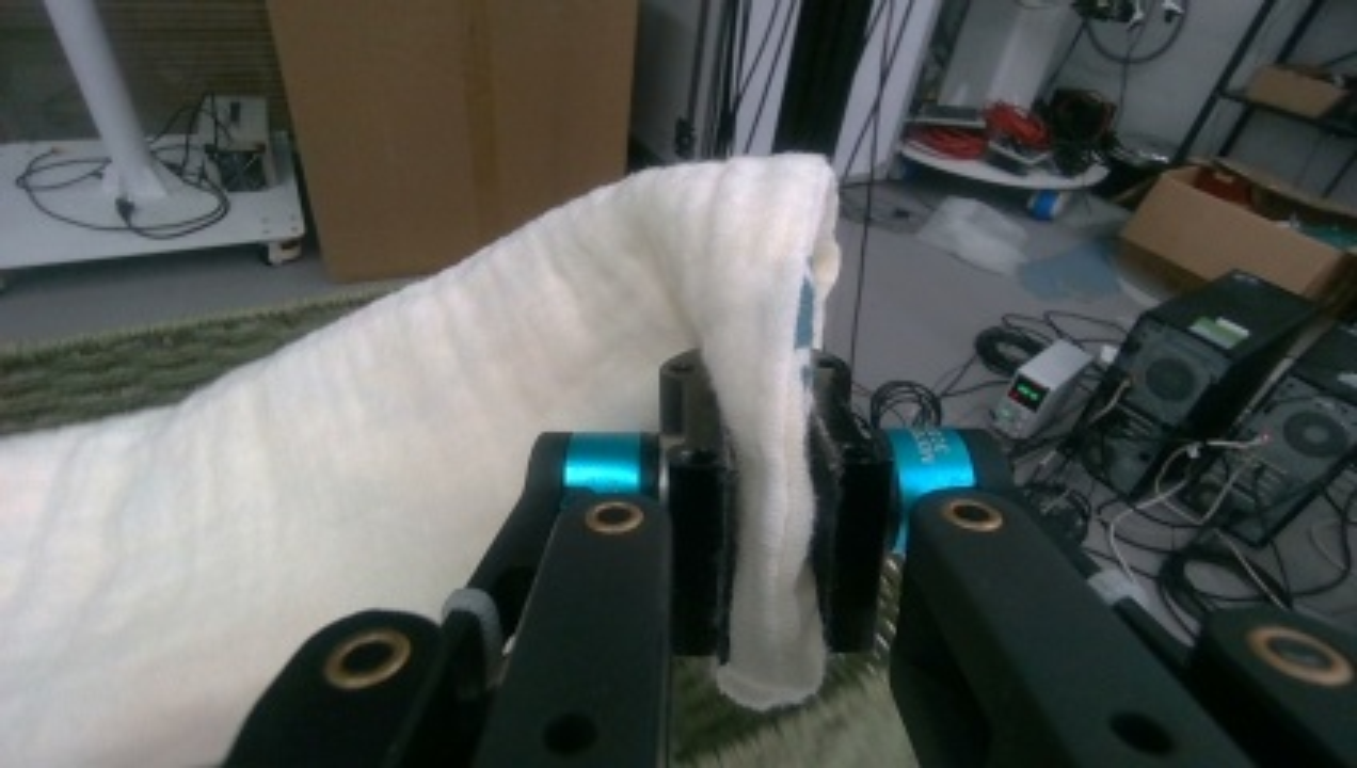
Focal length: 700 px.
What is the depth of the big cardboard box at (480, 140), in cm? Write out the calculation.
Actual span ≈ 72.5 cm
Opposite edges: (299, 140), (625, 140)
Apparent span = 625 - 299 = 326 px
Depth = focal length × actual span / apparent span = 700 × 72.5 / 326 = 155.7 cm
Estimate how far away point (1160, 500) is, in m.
1.36
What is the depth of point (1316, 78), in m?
2.11
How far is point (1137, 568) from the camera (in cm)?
126.0
